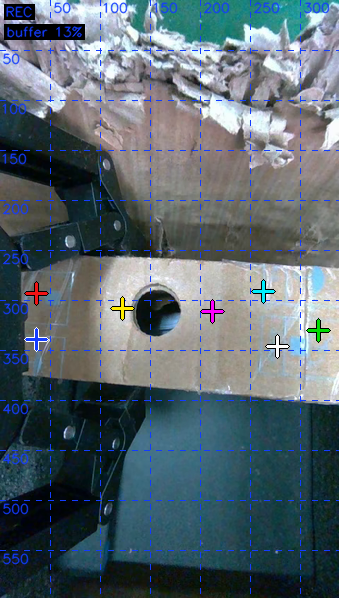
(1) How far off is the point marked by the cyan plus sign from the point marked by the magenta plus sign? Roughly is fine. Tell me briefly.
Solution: About 0.02m apart.
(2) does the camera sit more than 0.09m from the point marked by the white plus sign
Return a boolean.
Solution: True
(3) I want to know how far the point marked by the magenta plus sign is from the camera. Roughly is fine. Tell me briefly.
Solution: Around 0.12m.
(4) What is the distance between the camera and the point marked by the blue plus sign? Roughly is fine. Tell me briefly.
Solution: About 0.12m from the camera.
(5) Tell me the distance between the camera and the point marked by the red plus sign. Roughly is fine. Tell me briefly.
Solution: I'd say 0.12m.
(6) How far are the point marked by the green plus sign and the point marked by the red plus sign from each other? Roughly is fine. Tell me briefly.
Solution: About 0.11m, straight-line.
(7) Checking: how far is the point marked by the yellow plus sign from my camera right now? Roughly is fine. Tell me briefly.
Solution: It's roughly 0.12m from the lens.
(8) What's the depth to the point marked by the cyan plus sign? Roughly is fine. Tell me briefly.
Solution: Estimated at 0.12m.
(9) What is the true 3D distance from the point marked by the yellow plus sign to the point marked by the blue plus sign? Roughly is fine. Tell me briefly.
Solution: ~0.04m
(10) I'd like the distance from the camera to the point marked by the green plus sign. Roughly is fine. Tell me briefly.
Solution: 0.11m or so.
